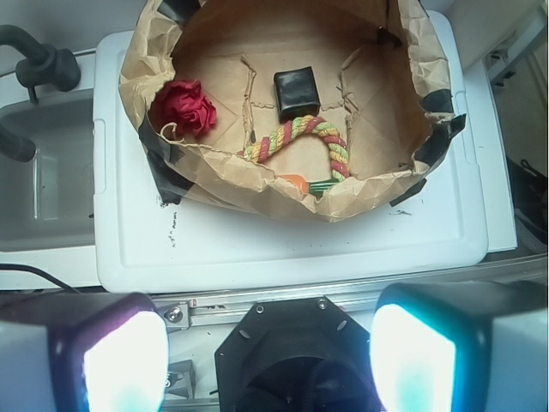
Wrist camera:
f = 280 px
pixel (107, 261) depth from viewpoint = 0.288 metres.
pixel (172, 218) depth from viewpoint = 0.292 metres.
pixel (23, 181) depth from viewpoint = 0.303 metres.
